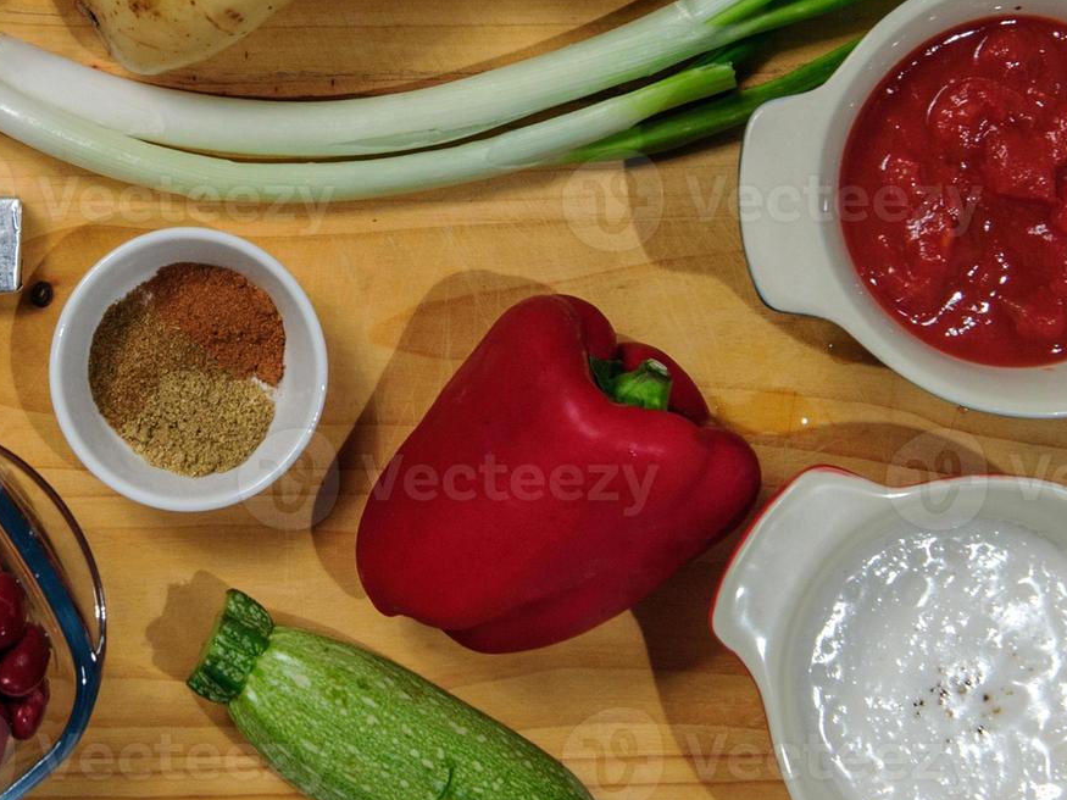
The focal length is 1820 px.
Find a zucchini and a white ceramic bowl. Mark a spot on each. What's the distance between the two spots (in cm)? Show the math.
Zucchini: at (383, 737), depth: about 46.9 cm
White ceramic bowl: at (107, 440), depth: about 47.4 cm
Difference in the image plane: about 10.4 cm
Depth difference = 47.4 - 46.9 = 0.5 cm
Total distance = sqrt(difference in the image plane^2 + depth difference^2) = sqrt(10.4^2 + 0.5^2) = 10.4 cm
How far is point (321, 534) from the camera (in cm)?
49.5
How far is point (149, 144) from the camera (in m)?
0.49
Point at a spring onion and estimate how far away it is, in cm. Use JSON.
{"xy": [468, 96], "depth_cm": 48.5}
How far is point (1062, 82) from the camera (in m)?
0.44
